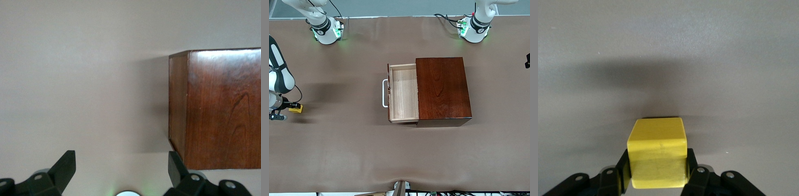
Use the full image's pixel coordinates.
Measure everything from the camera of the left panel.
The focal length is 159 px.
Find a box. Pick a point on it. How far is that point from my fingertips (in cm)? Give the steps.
Where the fingertips would meet: pixel (121, 159), depth ≈ 16.4 cm
Box: pixel (220, 106), depth ≈ 42.8 cm
Ahead = object depth - fingertip depth = 42.8 - 16.4 = 26.4 cm
Right of the fingertips ≈ 25.1 cm
Down from the fingertips ≈ -4.4 cm
Straight-line distance = √(ahead² + right² + down²) = √(26.4² + 25.1² + (-4.4)²) = 36.7 cm
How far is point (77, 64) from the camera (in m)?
0.617
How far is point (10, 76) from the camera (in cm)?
62.5
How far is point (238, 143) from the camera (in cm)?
45.0
